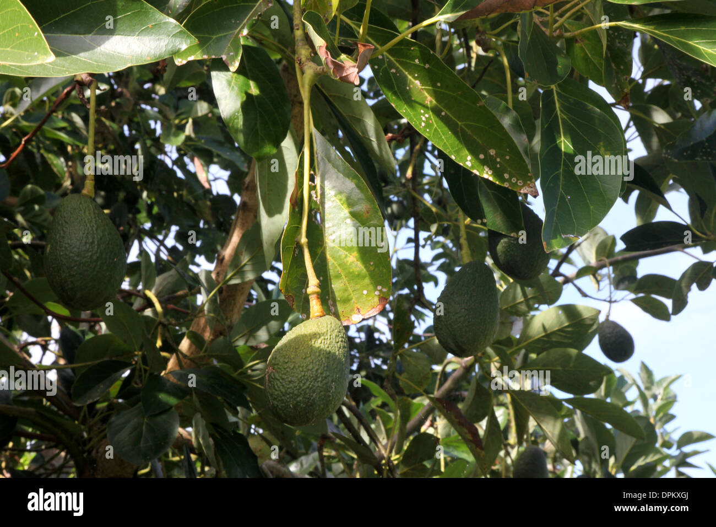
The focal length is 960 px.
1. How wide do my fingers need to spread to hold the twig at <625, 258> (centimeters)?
0.9 cm
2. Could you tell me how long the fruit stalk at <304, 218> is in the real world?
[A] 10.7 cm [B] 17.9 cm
[B]
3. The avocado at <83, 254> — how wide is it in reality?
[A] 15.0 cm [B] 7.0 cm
[B]
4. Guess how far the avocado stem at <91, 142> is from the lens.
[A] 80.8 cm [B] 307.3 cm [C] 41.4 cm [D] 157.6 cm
[A]
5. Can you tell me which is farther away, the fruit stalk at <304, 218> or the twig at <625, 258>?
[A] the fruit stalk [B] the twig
[B]
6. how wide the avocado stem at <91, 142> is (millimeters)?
5 mm
